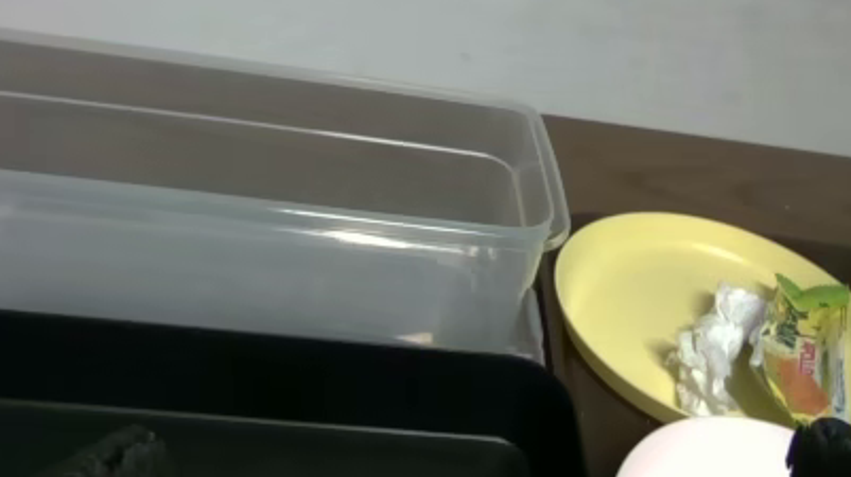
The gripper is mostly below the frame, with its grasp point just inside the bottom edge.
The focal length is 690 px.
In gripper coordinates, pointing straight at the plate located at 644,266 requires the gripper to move down.
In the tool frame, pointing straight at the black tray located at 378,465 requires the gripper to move down.
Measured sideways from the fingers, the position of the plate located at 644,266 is 10 cm right.
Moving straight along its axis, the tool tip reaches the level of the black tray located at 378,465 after 14 cm.
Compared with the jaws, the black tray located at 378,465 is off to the left.
